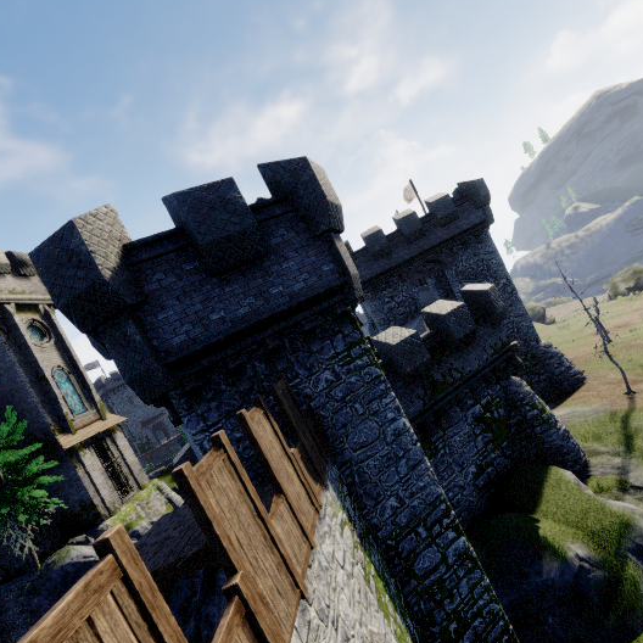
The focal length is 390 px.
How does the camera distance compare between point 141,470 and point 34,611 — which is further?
point 141,470

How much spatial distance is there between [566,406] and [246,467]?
22.4 m

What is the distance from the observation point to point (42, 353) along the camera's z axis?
29125 mm

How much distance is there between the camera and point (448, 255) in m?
27.4

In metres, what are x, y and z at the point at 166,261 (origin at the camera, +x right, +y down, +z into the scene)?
(-3.25, -1.26, 8.42)

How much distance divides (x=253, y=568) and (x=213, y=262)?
240 inches

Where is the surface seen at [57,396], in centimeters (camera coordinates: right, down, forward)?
(-1828, 525, 2783)

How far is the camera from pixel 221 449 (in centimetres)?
444

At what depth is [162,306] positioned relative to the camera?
8224 mm

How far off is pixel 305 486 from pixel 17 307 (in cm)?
3168

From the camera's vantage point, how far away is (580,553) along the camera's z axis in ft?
42.5

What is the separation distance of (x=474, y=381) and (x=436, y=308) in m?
3.82

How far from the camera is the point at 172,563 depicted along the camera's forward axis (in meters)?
6.82

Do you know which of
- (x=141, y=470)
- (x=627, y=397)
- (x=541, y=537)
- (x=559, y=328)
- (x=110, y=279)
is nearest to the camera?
(x=110, y=279)

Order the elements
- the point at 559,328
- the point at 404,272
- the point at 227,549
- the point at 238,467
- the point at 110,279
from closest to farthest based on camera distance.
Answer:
the point at 227,549 < the point at 238,467 < the point at 110,279 < the point at 404,272 < the point at 559,328

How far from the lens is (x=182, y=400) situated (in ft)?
27.7

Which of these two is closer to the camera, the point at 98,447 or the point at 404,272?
the point at 404,272

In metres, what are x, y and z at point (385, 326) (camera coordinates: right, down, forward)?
(4.69, 0.42, 27.99)

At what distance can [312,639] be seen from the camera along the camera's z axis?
4250 mm

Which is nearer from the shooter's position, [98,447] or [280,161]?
[280,161]

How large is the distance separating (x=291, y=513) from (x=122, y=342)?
4925 mm

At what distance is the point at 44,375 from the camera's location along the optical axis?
27.8m

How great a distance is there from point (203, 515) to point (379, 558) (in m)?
6.92
